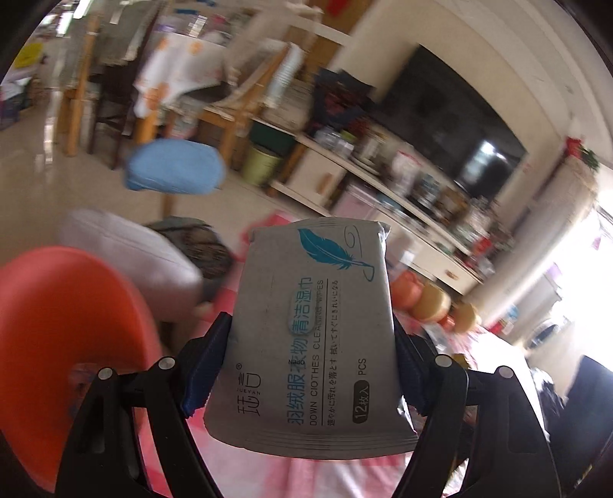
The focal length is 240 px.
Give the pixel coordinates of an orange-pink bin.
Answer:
[58, 337]

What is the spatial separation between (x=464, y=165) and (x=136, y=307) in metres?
1.910

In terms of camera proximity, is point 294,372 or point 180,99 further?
point 180,99

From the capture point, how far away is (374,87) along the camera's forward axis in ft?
4.017

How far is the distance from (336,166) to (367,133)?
1.006 feet

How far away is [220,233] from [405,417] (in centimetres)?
108.1

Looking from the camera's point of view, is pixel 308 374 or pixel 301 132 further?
pixel 301 132

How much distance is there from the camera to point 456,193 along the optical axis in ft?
4.943

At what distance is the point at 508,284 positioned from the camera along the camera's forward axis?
4.582ft

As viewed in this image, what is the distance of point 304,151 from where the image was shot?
1.304 metres

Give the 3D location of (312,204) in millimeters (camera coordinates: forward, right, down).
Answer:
(1451, 30, -303)

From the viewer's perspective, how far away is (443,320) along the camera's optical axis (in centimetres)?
43.5

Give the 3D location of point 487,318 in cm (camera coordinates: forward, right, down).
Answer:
(155.9, 156.0, 57.0)

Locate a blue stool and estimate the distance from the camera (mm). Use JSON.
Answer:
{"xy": [174, 167], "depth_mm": 461}

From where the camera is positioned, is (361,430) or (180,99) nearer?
(361,430)

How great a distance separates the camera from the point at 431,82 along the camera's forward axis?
3.583ft

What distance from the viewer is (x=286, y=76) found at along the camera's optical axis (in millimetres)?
1002

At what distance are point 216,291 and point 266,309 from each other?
208mm

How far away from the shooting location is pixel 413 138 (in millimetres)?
1353
